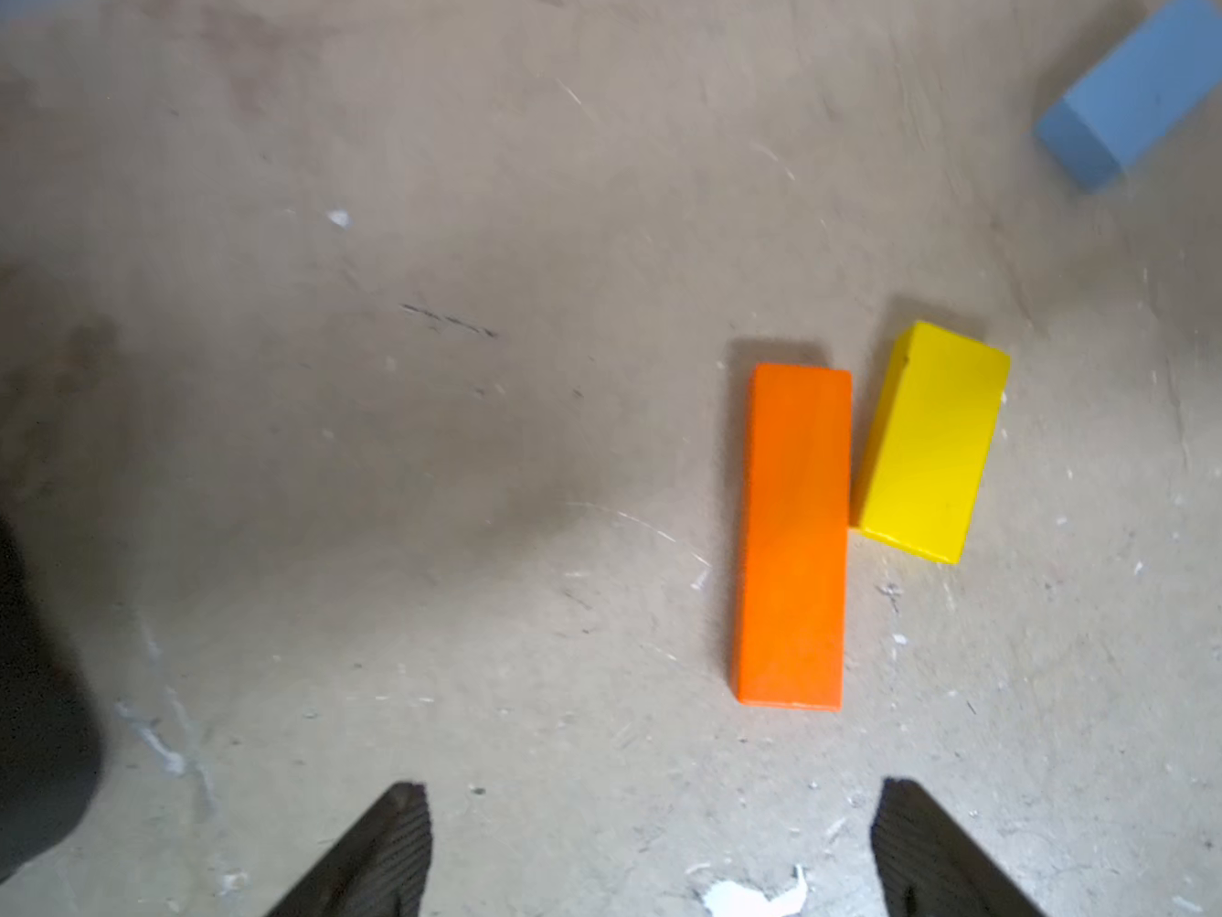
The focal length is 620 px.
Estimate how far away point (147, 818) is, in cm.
17.0
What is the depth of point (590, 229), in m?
0.194
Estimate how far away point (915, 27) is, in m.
0.206
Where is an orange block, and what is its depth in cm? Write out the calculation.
Location: (799, 409)
Edge pixels: (743, 533), (846, 539)
Size in the image = √((846 - 743)² + (539 - 533)²) = 103 px
True size ≈ 2.9 cm
Depth = focal length × true size / size in the image = 620 × 2.9 / 103 = 17.5 cm
